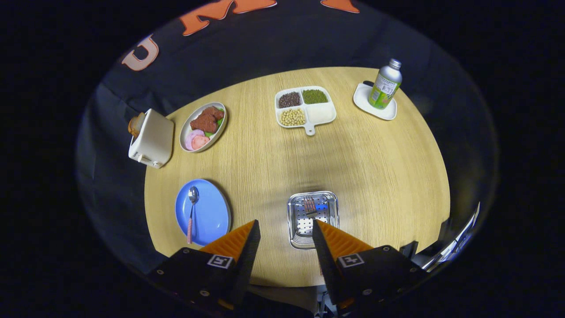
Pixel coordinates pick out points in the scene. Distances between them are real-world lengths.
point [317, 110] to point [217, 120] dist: 30.2 centimeters
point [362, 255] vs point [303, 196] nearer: point [362, 255]
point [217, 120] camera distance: 39.8 centimeters
